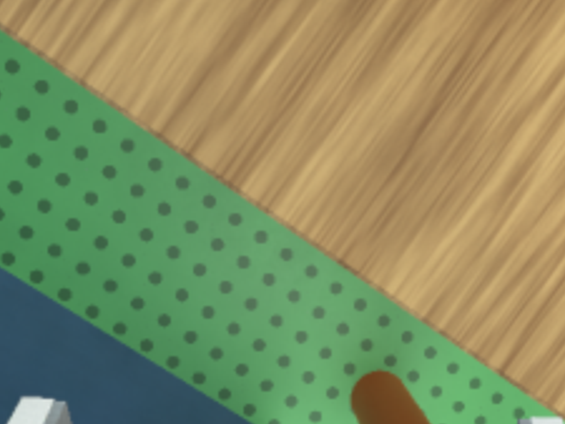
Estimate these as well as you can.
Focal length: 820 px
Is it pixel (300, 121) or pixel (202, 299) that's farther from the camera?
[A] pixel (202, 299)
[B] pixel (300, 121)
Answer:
[A] pixel (202, 299)
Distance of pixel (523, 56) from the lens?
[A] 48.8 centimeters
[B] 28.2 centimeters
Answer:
[B] 28.2 centimeters
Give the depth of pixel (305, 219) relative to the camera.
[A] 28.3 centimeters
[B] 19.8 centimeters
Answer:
[A] 28.3 centimeters
